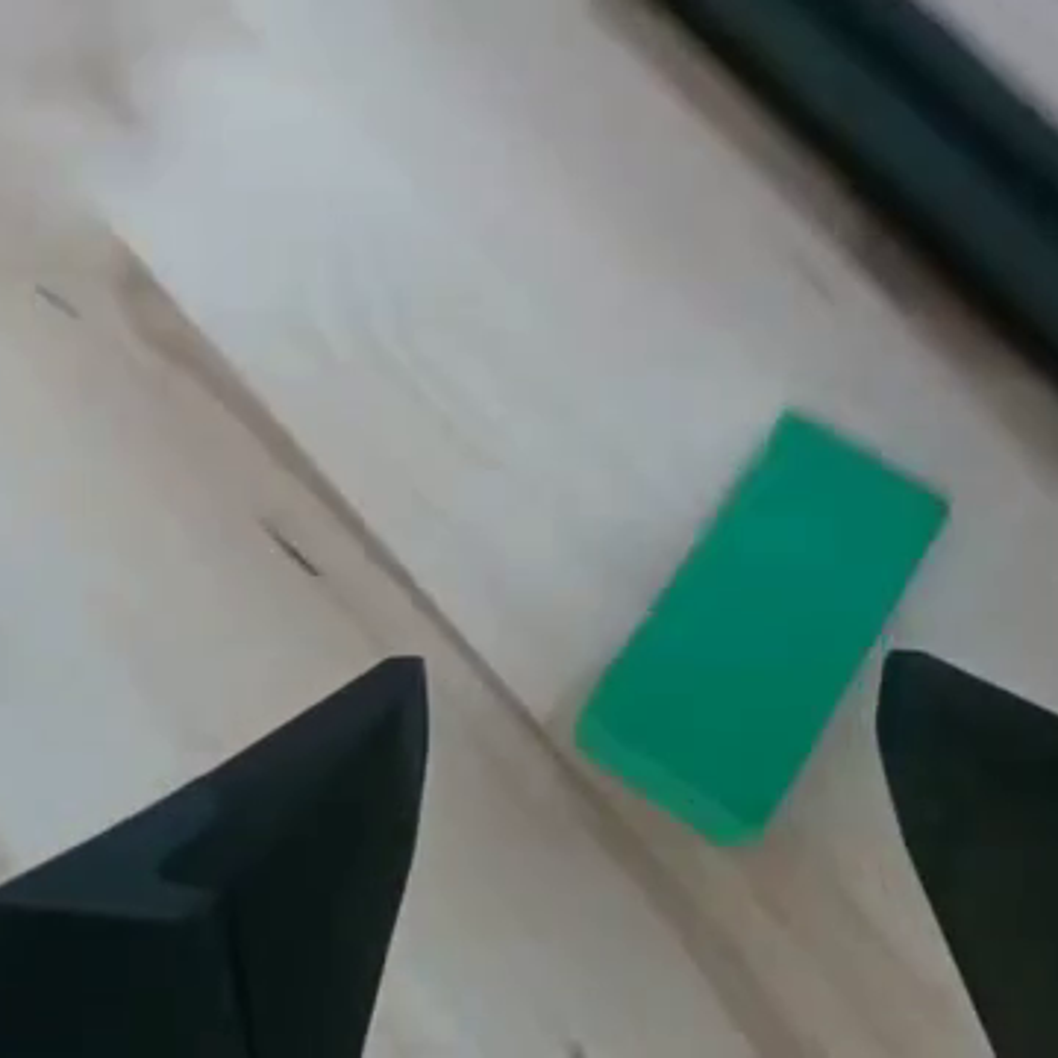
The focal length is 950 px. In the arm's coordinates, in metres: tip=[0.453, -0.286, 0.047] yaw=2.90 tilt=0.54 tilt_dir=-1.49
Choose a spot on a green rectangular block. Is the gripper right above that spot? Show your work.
Green rectangular block: at (762, 624)
Where the gripper would land: (671, 690)
Gap right in the image ≈ 0.012 m
Gap up in the image ≈ 0.009 m
Image right, in the arm's axes = (cos(yaw), sin(yaw)) = (cos(2.90), sin(2.90)) = (-0.971, 0.239)
Image up, in the arm's axes = (-sin(yaw), cos(yaw)) = (-0.239, -0.971)
Move = gap right × image right + gap up × image up = 0.012 × (-0.971, 0.239) + 0.009 × (-0.239, -0.971) = (-0.014, -0.006) m
Goal = tip + move = (0.453, -0.286) + (-0.014, -0.006) = (0.439, -0.292) m
Length of the move = √((-0.014)² + (-0.006)²) = 0.015 m
Lined up (within 0.02 m)? 0.015 < 0.02, so yes
